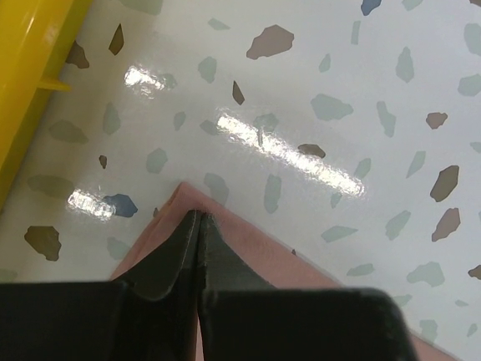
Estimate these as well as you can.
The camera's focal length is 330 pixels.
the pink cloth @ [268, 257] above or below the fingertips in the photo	below
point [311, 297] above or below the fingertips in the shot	below
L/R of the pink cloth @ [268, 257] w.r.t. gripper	right
